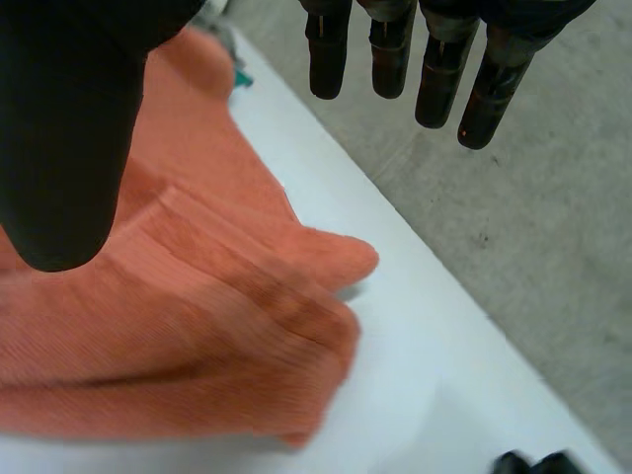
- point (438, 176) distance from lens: 63.7 cm
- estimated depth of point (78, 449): 17.9 cm
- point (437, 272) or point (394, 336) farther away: point (437, 272)
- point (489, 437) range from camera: 37.5 cm
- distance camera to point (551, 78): 53.1 cm
